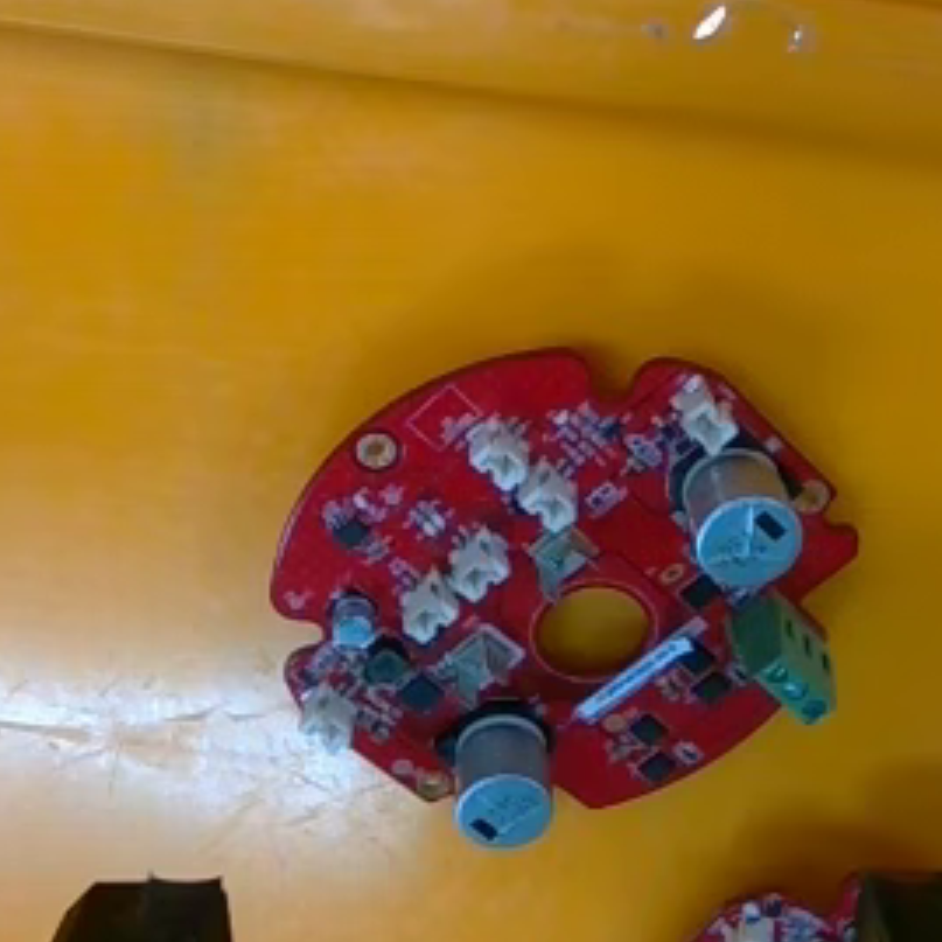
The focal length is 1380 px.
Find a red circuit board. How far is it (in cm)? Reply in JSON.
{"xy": [407, 495], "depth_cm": 21.3}
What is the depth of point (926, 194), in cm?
21.1
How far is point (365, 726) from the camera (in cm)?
23.1
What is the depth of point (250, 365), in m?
0.222
